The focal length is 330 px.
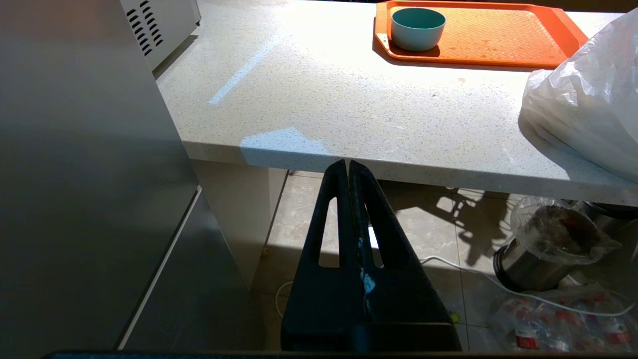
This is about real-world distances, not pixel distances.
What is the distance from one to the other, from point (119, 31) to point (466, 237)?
1.303 meters

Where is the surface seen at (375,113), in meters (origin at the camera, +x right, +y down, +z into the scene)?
(0.094, -0.118, 0.549)

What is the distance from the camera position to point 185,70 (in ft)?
2.292

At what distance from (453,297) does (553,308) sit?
290 millimetres

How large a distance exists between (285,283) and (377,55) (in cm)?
86.7

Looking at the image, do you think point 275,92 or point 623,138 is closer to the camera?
point 623,138

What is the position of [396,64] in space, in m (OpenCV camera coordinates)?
(0.155, -0.241, 0.655)

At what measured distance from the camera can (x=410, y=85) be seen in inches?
23.68

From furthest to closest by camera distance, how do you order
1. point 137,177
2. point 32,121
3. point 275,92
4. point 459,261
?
point 459,261, point 275,92, point 137,177, point 32,121

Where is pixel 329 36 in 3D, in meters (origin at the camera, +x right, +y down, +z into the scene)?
(0.023, -0.348, 0.766)

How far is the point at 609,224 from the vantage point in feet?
3.273

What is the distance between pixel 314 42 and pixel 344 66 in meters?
0.137

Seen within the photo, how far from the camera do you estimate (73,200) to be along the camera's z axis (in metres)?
0.287

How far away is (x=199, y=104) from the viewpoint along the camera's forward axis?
600 millimetres

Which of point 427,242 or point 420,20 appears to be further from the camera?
point 427,242

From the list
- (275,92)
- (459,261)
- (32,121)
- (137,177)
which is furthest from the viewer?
(459,261)

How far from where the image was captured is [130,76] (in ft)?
1.128

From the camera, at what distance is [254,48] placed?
74.5cm

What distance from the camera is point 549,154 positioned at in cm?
45.9

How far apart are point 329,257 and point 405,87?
0.829 meters

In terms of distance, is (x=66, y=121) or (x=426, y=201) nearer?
(x=66, y=121)

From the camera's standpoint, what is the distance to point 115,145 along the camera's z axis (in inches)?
12.97

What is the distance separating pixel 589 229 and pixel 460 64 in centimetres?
75.5
